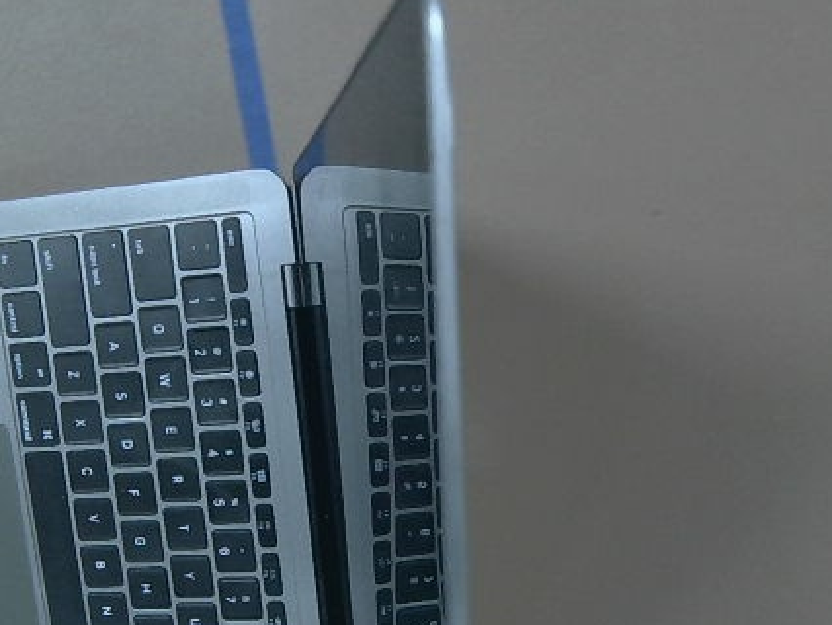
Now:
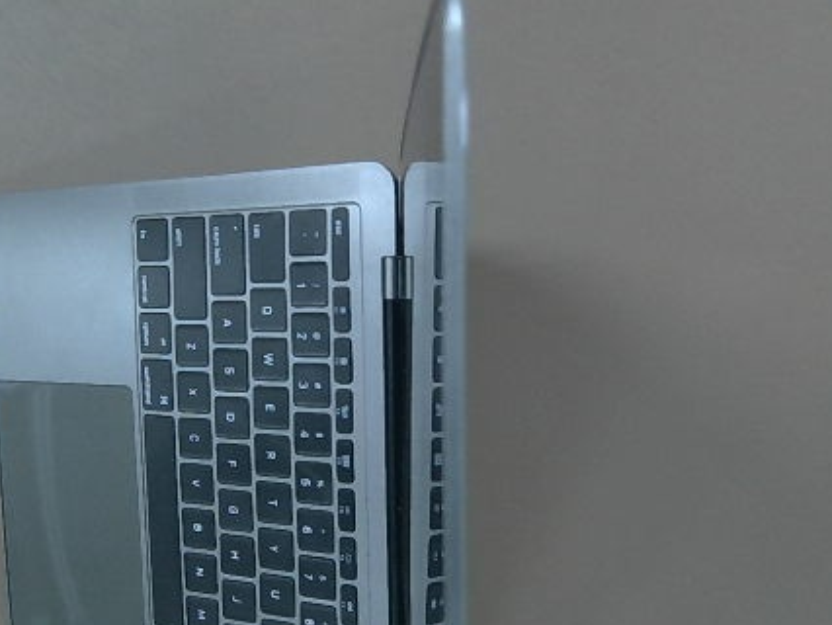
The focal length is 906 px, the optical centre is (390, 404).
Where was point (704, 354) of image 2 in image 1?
out of view
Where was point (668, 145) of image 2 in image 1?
out of view
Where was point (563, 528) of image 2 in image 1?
out of view
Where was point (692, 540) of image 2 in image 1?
out of view
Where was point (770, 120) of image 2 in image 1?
out of view
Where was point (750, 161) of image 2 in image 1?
out of view
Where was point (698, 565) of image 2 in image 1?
out of view
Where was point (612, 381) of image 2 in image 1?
out of view
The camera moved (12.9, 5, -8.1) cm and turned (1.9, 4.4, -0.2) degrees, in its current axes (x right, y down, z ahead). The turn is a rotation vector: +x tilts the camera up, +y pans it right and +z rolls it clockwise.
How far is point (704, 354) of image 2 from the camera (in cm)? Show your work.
Match in image 1: out of view, so can't triangulate
Estimated depth ≈ 38.8 cm
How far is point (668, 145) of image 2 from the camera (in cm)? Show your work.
Match in image 1: out of view, so can't triangulate
Estimated depth ≈ 37.9 cm
